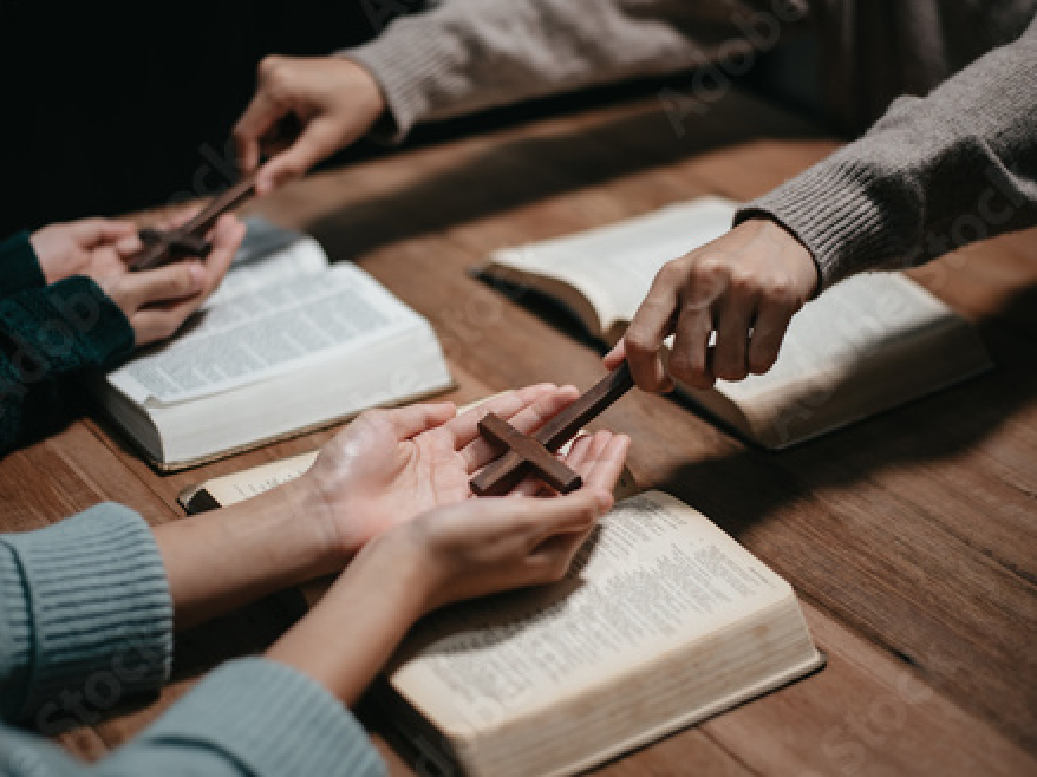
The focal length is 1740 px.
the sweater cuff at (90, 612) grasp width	91 mm
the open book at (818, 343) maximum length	283 mm
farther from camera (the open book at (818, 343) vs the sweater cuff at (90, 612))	The open book
